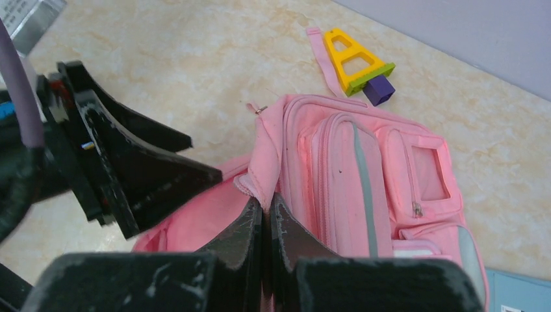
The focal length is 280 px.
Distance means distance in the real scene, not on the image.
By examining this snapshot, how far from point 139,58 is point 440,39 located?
578 millimetres

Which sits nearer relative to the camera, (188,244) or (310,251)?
(310,251)

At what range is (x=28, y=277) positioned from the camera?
392 millimetres

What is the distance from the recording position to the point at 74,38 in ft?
1.724

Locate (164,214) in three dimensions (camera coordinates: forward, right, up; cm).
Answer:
(21.3, -8.4, -4.3)

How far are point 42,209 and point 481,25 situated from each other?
0.783m

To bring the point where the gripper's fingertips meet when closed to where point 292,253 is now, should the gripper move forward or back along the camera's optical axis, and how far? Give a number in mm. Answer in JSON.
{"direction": "back", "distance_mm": 76}

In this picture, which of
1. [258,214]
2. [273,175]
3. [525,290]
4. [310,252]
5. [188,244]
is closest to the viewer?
[310,252]

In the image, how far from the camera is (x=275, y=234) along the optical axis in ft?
0.295

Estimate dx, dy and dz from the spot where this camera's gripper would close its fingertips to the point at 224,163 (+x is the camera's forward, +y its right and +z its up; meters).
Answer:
(0.302, -0.078, 0.012)

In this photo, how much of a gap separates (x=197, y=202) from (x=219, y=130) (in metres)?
0.150

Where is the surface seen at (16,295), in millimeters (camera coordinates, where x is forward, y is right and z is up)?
(386, -359, -190)

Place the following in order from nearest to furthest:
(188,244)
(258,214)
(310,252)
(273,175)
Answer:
1. (310,252)
2. (258,214)
3. (273,175)
4. (188,244)

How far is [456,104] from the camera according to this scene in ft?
1.696

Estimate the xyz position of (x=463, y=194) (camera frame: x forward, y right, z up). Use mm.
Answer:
(460, 311, -61)

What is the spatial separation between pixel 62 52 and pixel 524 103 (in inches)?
34.28

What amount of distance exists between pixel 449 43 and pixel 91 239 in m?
0.713

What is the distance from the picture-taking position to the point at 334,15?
0.573 meters

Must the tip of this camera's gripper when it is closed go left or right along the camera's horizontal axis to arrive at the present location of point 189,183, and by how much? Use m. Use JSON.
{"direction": "left", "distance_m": 0.065}

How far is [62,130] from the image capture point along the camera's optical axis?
0.162 meters

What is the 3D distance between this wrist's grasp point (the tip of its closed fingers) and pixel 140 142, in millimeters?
96

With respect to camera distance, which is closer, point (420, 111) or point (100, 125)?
point (100, 125)

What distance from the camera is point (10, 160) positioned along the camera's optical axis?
164mm

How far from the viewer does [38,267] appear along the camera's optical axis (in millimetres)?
396

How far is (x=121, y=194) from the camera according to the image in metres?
0.179

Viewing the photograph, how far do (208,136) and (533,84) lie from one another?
1.987ft

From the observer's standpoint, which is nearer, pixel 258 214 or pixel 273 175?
pixel 258 214
